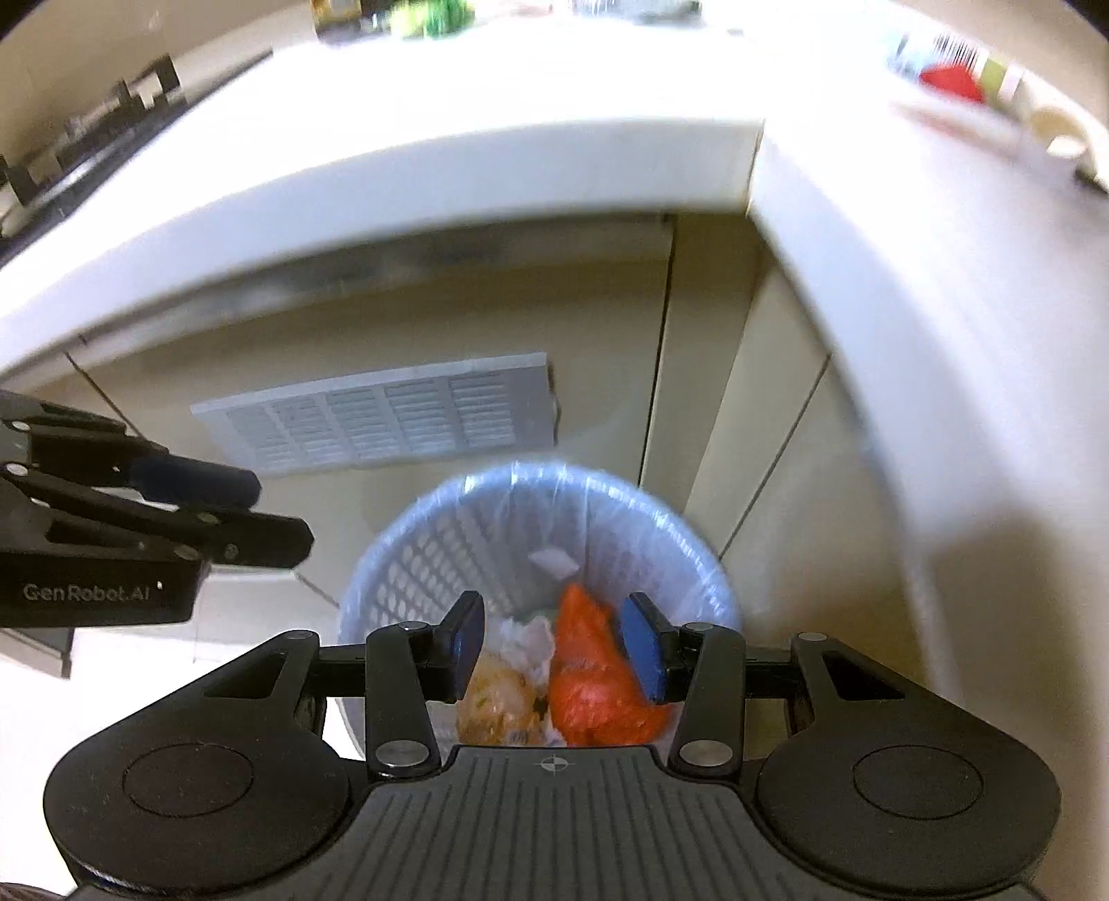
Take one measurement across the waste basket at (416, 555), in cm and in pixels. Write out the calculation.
Physical size ≈ 22.0 cm
Edges: (364, 554), (704, 544)
Apparent size = √((704 - 364)² + (554 - 544)²) = 340 px
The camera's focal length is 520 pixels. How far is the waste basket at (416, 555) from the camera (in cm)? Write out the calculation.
Depth = focal length · physical size / apparent size = 520 · 22.0 / 340 = 33.6 cm
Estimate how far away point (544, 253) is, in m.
0.209
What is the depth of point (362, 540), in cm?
43.7
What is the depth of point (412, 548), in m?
0.340
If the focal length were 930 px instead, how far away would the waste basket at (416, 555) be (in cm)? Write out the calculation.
Depth = focal length · physical size / apparent size = 930 · 22.0 / 340 = 60.2 cm
